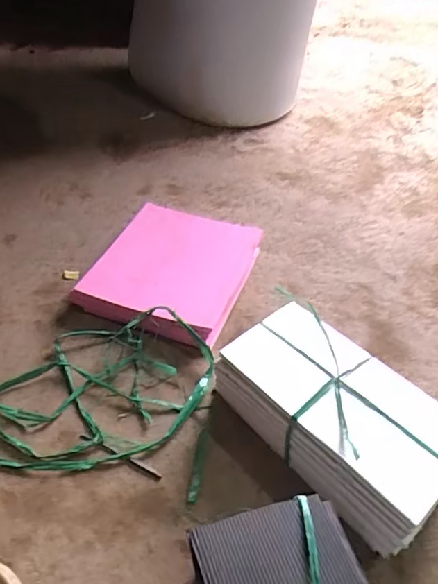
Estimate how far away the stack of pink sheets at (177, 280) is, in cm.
85.7
